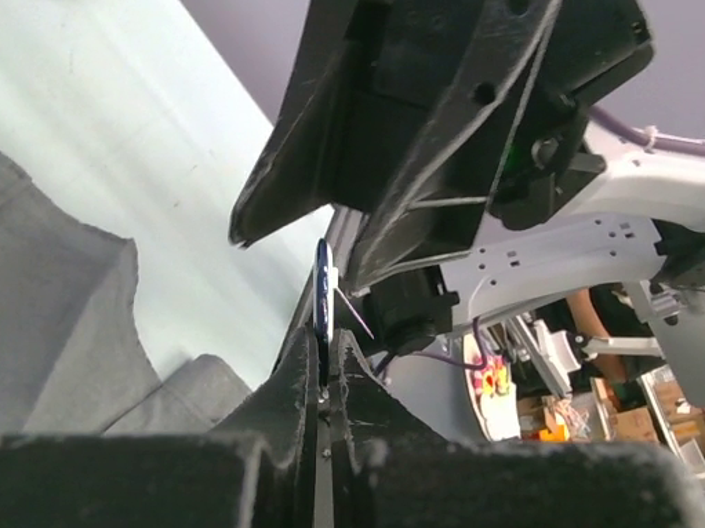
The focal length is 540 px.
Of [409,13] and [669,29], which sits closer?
[409,13]

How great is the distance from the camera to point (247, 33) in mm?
703

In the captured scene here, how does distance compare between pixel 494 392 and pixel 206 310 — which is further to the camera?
pixel 494 392

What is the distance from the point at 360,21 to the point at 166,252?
284 mm

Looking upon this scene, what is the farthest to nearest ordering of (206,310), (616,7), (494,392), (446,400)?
(494,392)
(446,400)
(206,310)
(616,7)

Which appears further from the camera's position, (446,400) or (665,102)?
(446,400)

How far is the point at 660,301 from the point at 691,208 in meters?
0.68

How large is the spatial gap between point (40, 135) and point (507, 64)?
33.4cm

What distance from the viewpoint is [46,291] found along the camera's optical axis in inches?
12.40

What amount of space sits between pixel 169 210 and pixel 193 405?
0.18 meters

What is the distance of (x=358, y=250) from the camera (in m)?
0.17

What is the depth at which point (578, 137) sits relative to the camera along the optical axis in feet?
1.04

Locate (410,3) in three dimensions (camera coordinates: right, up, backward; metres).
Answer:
(0.022, 0.100, -0.210)

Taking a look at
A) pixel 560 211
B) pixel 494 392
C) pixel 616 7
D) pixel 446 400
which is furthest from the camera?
pixel 494 392

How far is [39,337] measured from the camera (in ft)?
0.95

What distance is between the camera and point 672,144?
1.323 feet

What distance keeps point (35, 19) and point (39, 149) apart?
5.14 inches

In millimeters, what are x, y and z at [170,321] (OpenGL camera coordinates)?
(-139, -44, -404)

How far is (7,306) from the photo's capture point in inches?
11.60

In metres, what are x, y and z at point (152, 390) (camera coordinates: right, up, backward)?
(-0.137, -0.087, -0.360)

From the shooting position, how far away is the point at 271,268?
1.820ft

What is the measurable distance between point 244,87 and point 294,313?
0.36 metres

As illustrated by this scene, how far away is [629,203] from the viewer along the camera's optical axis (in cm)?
39.5
